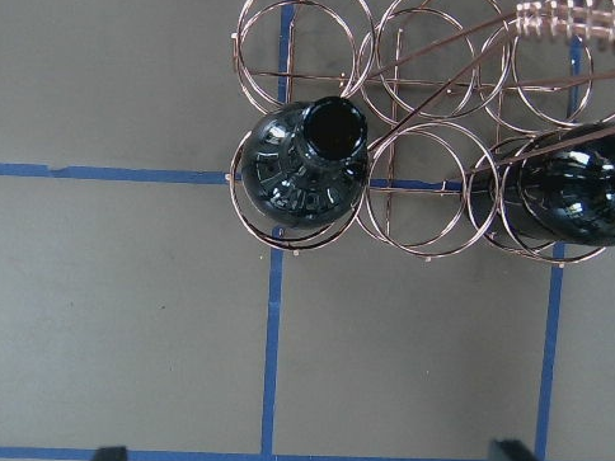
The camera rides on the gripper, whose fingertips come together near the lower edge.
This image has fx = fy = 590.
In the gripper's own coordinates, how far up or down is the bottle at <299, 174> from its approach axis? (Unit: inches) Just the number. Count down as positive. -3.1
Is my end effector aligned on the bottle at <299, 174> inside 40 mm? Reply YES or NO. NO
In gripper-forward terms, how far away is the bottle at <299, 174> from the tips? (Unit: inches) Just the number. 5.6
